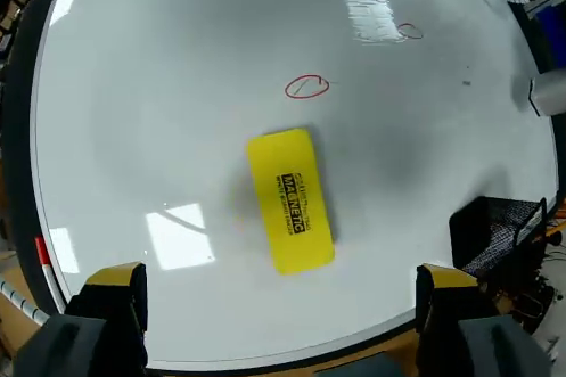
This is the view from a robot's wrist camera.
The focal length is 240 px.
Q1. how wide is the yellow block located at [281, 158], more than 3 in? (yes/no)
A1. No

Q2. The yellow block located at [281, 158] is how far from the camera (inches)?
A2. 6.9 in

